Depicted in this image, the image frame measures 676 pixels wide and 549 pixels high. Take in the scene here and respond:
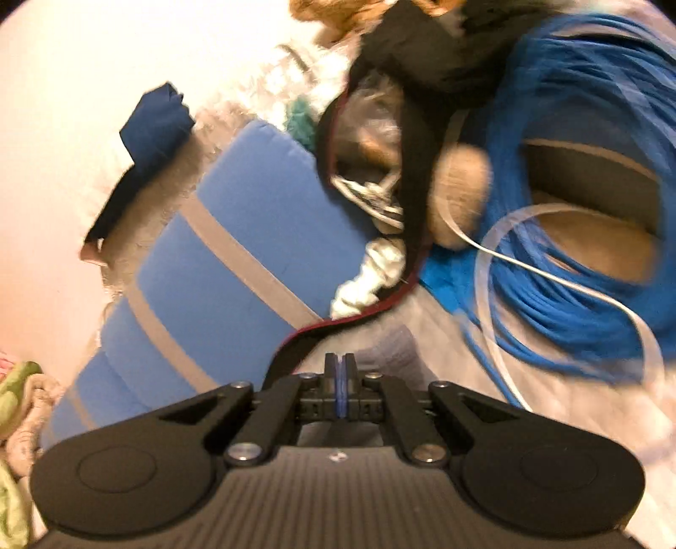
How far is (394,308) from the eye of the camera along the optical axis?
1.042 ft

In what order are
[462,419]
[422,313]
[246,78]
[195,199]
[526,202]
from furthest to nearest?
[246,78] > [195,199] > [422,313] > [526,202] > [462,419]

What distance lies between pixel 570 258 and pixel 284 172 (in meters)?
0.368

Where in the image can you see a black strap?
[415,220]

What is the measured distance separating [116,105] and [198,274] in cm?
42.8

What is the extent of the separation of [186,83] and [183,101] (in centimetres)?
3.8

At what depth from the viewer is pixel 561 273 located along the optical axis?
0.183m

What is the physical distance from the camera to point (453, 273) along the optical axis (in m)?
0.271

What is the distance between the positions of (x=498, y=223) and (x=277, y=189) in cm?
29.8

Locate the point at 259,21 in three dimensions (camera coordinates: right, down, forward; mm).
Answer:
(-148, -516, 438)

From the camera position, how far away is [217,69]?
1.510ft

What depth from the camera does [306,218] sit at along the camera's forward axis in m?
0.423

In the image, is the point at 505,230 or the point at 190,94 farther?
the point at 190,94

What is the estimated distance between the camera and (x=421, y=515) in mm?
39

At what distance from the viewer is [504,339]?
209 mm

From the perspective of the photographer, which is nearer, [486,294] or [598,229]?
[598,229]

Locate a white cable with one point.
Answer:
(561, 278)

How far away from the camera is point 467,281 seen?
0.840ft

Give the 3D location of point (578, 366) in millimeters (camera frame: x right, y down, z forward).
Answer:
(156, 53, 152)
